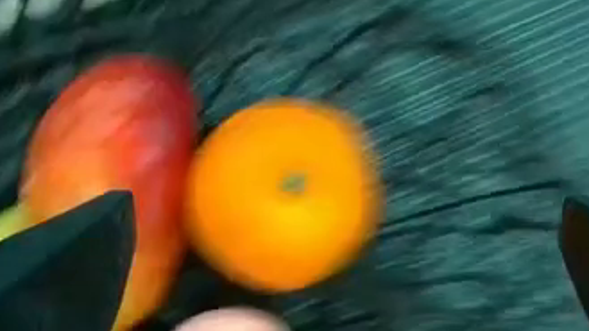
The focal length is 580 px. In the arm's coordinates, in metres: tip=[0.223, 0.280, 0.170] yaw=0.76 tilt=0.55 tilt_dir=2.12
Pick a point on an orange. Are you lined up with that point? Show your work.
Orange: pixel (281, 204)
Where the gripper would land: (293, 227)
Error right in the image ≈ -0.004 m
Error up in the image ≈ 0.010 m
Image right, in the arm's axes = (cos(yaw), sin(yaw)) = (cos(0.76), sin(0.76)) = (0.725, 0.689)
Image up, in the arm's axes = (-sin(yaw), cos(yaw)) = (-0.689, 0.725)
Move = error right * image right + error up * image up = -0.004 * (0.725, 0.689) + 0.010 * (-0.689, 0.725) = (-0.010, 0.004) m
New position = tip + move = (0.223, 0.280) + (-0.010, 0.004) = (0.213, 0.284) m
Length of the move = sqrt((-0.010)^2 + 0.004^2) = 0.011 m
Lined up (within 0.02 m)? 0.011 < 0.02, so yes
